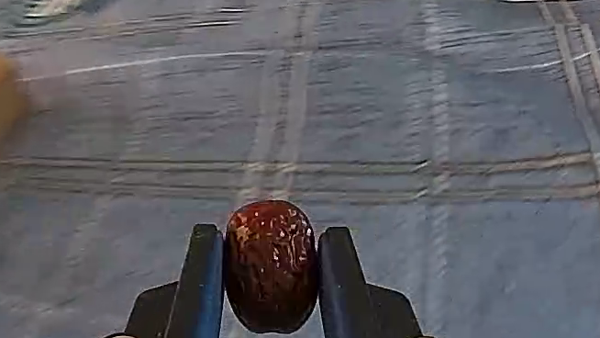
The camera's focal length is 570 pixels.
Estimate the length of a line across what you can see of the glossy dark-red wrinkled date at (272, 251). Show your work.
Real size ≈ 3.0 cm
Opposite edges: (272, 199), (272, 332)
Size in the image = 332 − 199 = 133 px
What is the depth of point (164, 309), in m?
0.092
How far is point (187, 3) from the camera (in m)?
0.408
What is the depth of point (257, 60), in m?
0.316
